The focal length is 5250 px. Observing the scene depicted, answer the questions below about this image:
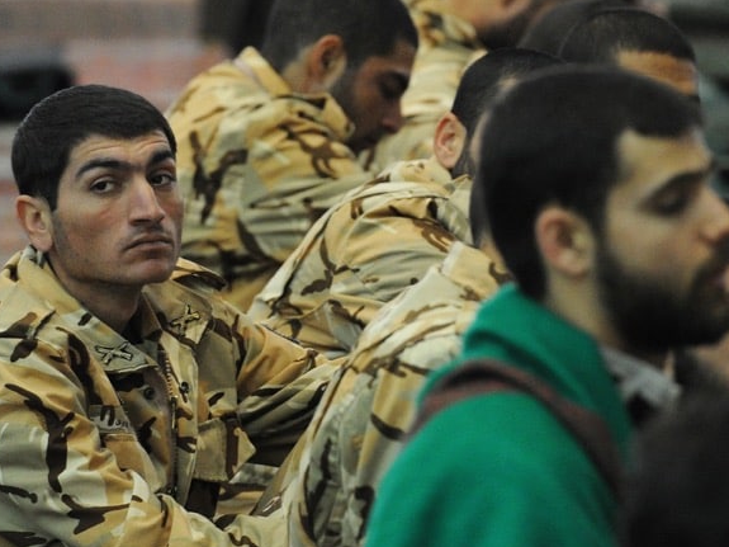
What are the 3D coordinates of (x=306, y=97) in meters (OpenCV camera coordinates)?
(-0.10, -0.31, 9.39)

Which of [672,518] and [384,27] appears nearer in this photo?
[672,518]

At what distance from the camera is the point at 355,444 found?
18.1 ft

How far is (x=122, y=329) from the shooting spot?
7.02 meters

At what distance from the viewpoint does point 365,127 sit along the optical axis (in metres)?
9.56

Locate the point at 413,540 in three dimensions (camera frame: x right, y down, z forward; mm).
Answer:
(44, 237, 4670)

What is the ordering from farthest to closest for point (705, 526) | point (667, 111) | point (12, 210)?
point (12, 210) > point (667, 111) > point (705, 526)

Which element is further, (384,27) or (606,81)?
(384,27)

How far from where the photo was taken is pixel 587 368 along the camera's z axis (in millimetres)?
4742

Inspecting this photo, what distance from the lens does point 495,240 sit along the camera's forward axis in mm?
4897

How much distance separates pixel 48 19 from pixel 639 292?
2040 cm

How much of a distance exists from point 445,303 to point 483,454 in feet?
3.32

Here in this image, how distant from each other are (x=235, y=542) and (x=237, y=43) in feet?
38.1

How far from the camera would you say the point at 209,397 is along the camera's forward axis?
23.7 feet

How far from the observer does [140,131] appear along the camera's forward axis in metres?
7.06

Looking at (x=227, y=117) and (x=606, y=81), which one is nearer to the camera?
(x=606, y=81)

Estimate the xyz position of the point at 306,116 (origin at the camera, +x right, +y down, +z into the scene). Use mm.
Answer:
(-104, -280, 9351)

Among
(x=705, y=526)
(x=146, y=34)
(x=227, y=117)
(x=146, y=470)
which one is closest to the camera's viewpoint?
(x=705, y=526)

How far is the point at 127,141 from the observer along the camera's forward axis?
704 cm

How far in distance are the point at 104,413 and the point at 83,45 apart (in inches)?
657

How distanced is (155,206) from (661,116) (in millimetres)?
2127

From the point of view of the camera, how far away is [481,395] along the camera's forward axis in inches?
185

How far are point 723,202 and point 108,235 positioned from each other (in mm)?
1873
